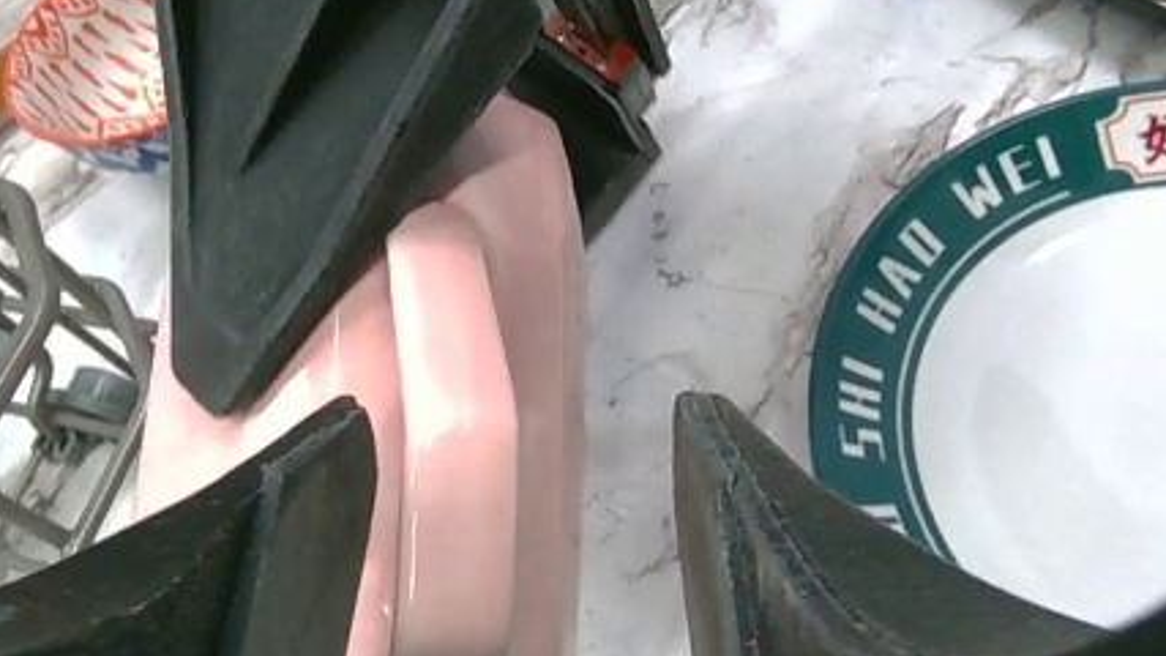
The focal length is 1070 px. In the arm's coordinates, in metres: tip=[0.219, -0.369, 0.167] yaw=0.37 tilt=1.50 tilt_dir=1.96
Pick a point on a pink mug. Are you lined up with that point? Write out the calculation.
Pink mug: at (449, 340)
Where the gripper would land if lowered vertically: (520, 418)
Gap right in the picture ~ -0.005 m
Gap up in the picture ~ 0.005 m
Picture right, in the arm's axes = (cos(yaw), sin(yaw)) = (cos(0.37), sin(0.37)) = (0.932, 0.362)
Picture up, in the arm's axes = (-sin(yaw), cos(yaw)) = (-0.362, 0.932)
Move = gap right * picture right + gap up * picture up = -0.005 * (0.932, 0.362) + 0.005 * (-0.362, 0.932) = (-0.006, 0.003) m
New position = tip + move = (0.219, -0.369) + (-0.006, 0.003) = (0.213, -0.366) m
Length of the move = sqrt((-0.006)**2 + 0.003**2) = 0.007 m
Lined up (within 0.02 m)? 0.007 < 0.02, so yes
